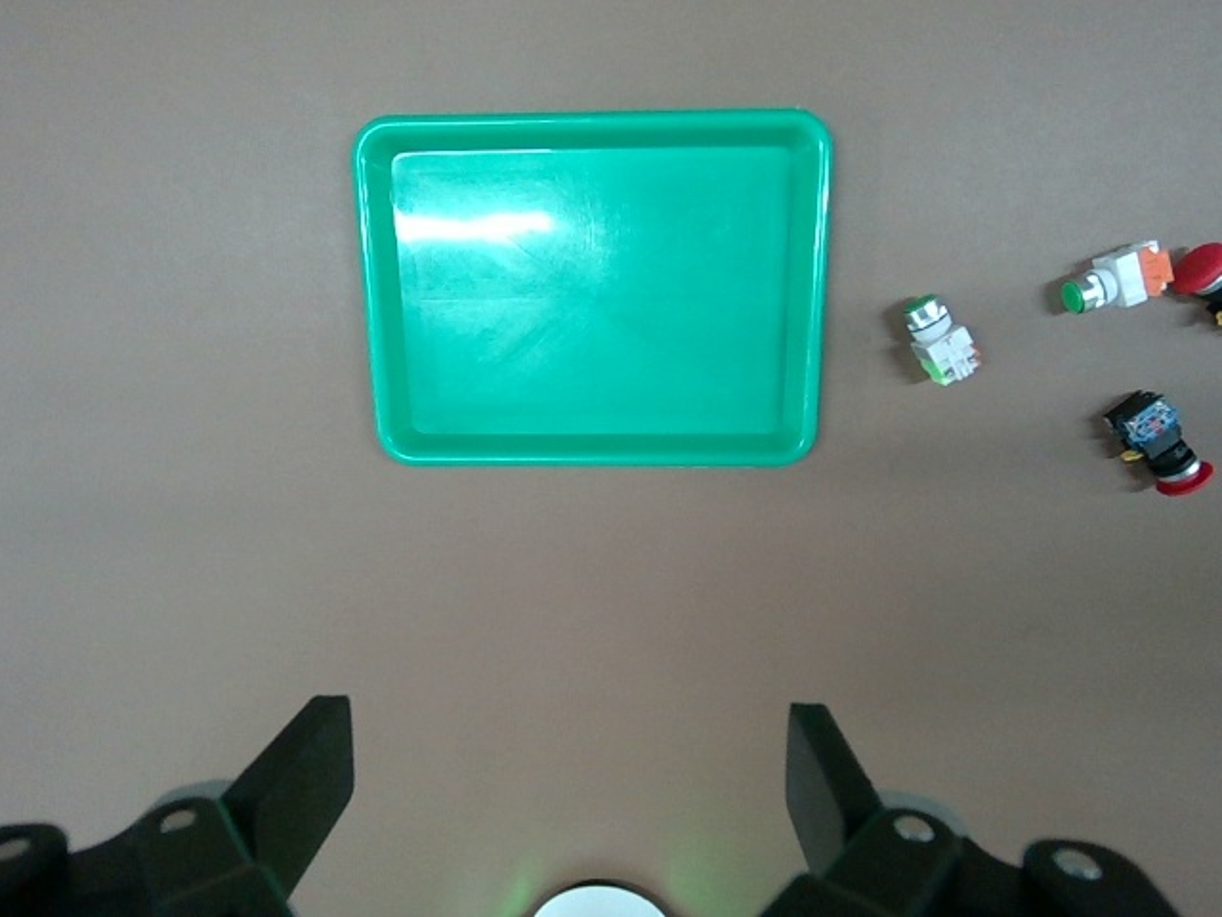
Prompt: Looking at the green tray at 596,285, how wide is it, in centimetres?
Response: 33.3 centimetres

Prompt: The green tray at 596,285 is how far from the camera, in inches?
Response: 22.0 inches

